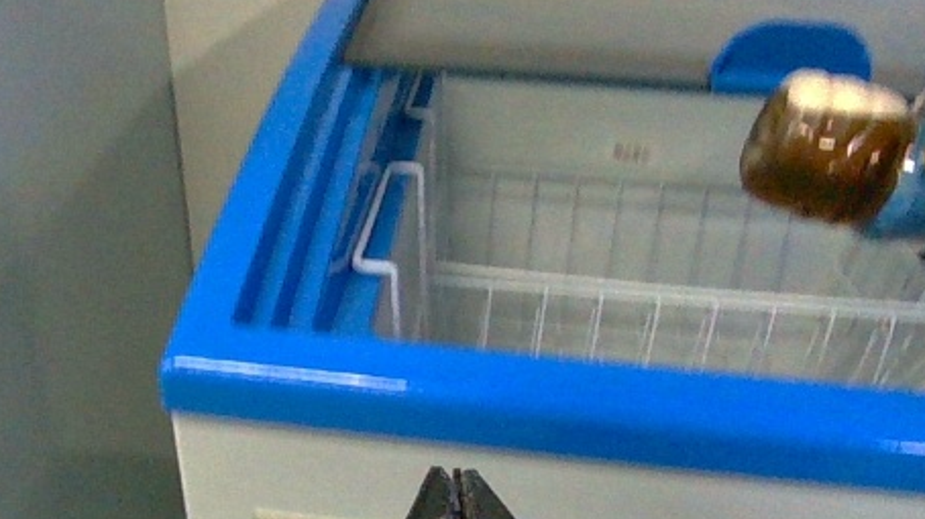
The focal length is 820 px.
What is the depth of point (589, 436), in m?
0.263
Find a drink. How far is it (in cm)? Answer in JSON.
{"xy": [826, 145], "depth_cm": 30.9}
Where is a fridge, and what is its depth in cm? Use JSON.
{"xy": [581, 408], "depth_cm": 26.0}
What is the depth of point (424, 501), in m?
0.090
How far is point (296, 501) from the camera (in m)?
0.303
